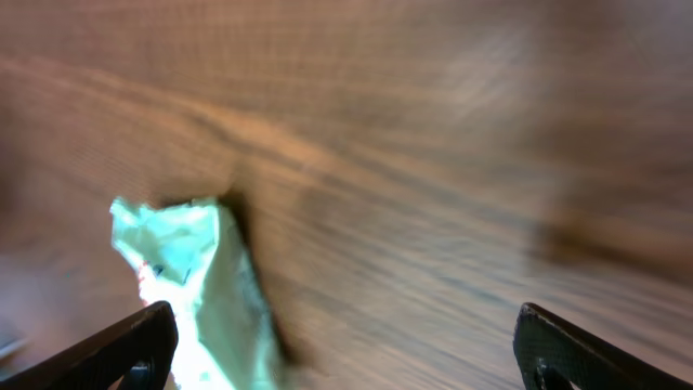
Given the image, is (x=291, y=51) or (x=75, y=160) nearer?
(x=291, y=51)

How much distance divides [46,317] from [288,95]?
1.536ft

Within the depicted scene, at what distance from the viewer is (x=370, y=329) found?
148 mm

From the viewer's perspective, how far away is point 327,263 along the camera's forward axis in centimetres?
14.5

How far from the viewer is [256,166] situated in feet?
0.472

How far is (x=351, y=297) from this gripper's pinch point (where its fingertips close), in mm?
52

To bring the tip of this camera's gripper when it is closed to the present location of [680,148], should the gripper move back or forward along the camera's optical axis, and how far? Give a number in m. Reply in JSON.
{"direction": "back", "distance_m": 0.017}

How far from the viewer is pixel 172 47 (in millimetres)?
141

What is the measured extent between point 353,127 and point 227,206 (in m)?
0.079

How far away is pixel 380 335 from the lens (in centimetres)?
14.6

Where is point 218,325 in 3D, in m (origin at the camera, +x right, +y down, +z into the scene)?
(-0.056, 0.059, 0.155)

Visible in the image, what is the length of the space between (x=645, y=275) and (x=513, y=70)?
2.49 inches

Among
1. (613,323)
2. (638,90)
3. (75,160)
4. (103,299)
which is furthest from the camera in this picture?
(103,299)

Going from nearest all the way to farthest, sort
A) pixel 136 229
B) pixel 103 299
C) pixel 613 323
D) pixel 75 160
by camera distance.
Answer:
1. pixel 613 323
2. pixel 136 229
3. pixel 75 160
4. pixel 103 299

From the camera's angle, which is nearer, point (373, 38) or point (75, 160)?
point (373, 38)

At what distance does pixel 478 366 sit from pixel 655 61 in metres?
0.108

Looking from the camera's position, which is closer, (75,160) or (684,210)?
(684,210)

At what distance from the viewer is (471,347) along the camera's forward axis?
0.126 m

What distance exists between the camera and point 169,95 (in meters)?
0.153

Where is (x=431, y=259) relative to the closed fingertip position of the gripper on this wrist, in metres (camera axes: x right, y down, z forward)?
(0.030, -0.012, 0.025)

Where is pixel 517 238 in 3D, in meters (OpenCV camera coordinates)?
(0.051, 0.013, 0.103)

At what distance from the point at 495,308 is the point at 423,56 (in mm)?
83

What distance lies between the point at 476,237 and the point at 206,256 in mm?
111

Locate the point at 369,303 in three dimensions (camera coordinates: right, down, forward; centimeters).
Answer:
(1.1, 4.5, 14.2)

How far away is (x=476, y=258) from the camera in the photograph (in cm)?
11.2

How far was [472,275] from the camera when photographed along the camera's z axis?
11.5 centimetres

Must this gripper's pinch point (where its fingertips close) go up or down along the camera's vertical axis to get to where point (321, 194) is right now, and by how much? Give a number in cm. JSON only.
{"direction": "up", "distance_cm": 3.4}
